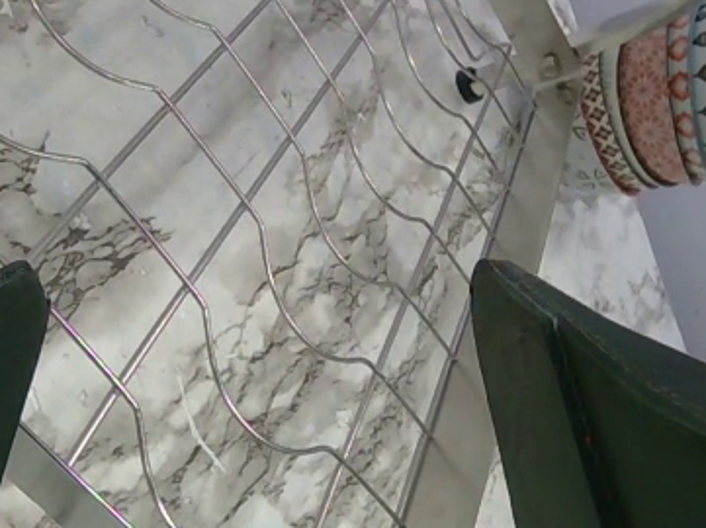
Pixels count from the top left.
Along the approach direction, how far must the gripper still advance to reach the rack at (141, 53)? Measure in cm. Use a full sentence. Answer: Counting only the direction the gripper points, the rack at (141, 53) is ahead of the jaw tips by 14.6 centimeters.
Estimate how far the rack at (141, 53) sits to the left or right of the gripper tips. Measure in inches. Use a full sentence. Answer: In the left-right direction, the rack at (141, 53) is displaced from the claw by 1.9 inches to the left.
